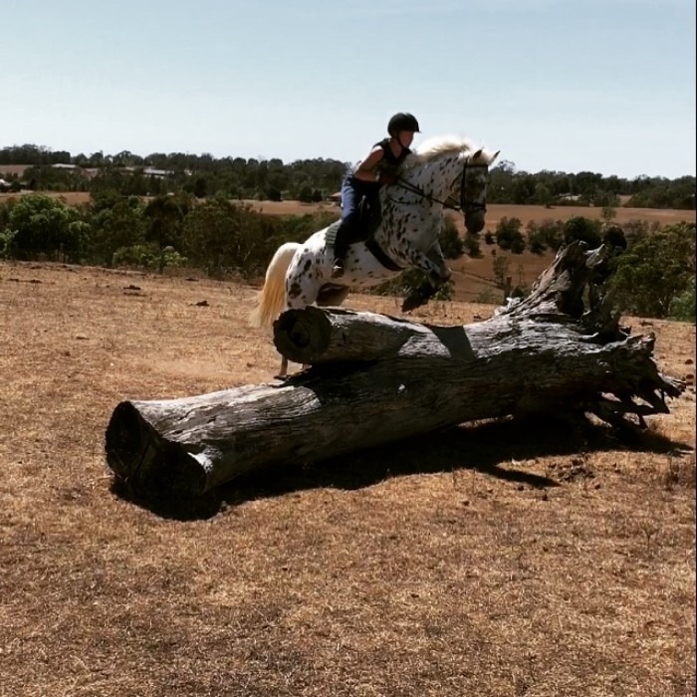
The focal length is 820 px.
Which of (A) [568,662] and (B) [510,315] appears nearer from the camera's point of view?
(A) [568,662]

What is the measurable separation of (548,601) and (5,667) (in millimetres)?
2414

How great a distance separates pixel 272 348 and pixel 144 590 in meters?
5.88

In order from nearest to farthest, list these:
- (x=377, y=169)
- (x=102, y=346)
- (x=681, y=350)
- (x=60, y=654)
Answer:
(x=60, y=654), (x=377, y=169), (x=102, y=346), (x=681, y=350)

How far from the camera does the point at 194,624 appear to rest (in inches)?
138

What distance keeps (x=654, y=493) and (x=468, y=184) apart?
2.72 metres

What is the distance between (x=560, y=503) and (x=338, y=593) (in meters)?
2.11

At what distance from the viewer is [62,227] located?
1543 centimetres

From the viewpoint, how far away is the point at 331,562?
4250 mm

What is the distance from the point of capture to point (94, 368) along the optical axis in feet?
25.2

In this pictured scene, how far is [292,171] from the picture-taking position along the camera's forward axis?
12484 millimetres

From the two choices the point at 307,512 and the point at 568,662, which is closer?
the point at 568,662

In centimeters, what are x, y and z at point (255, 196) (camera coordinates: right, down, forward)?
(-242, -395, 2122)

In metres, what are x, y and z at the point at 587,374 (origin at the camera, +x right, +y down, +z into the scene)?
(2.04, 0.22, 6.95)

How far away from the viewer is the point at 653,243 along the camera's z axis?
84.1 ft

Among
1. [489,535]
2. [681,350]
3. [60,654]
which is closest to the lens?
[60,654]

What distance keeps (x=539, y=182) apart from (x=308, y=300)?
398 cm

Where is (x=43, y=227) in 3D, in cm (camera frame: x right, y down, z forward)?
(-513, -203, 1373)

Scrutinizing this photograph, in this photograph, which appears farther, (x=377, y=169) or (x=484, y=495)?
(x=377, y=169)

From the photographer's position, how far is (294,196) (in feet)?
64.2

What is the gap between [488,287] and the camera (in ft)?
78.8

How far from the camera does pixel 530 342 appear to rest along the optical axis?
6848mm

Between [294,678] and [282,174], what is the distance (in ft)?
41.4
